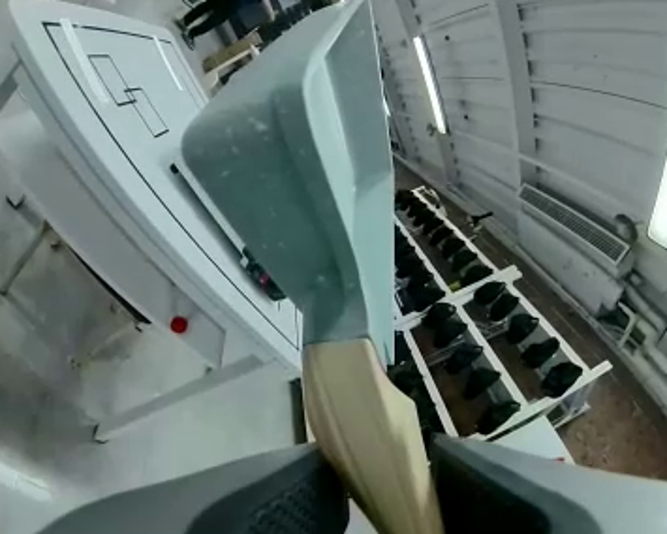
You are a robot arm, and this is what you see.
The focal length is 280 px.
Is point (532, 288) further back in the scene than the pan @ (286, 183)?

yes

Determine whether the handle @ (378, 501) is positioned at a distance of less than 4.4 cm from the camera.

no

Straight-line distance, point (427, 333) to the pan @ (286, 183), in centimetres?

approximately 225.8 cm

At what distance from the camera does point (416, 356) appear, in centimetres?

approximately 175.9 cm

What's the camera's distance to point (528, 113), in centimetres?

approximately 208.6 cm

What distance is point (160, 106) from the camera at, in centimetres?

approximately 49.3 cm

